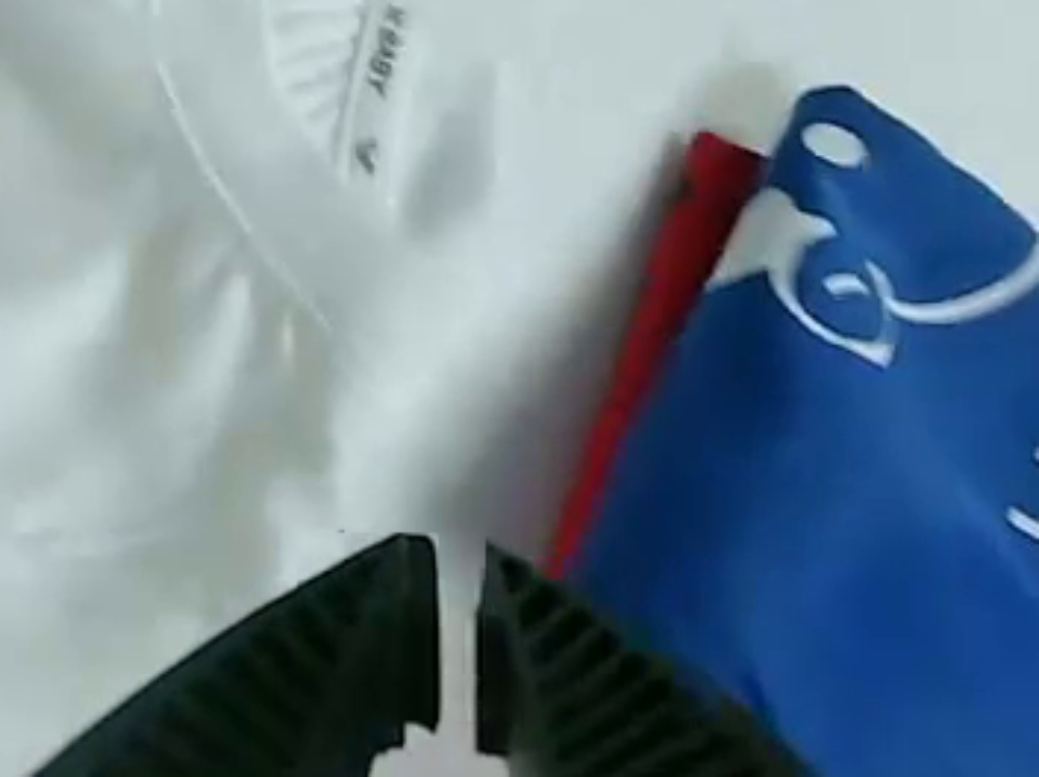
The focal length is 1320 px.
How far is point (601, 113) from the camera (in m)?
0.27
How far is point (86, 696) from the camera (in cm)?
22.2
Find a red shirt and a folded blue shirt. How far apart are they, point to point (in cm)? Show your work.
Red shirt: pixel (651, 348), depth ~ 26.1 cm
Folded blue shirt: pixel (1016, 566), depth ~ 25.4 cm
Gap across the image ~ 8.1 cm
Depth gap = 26.1 - 25.4 = 0.7 cm
Total distance = sqrt(gap across the image**2 + depth gap**2) = sqrt(8.1**2 + 0.7**2) = 8.1 cm
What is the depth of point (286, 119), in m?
0.25
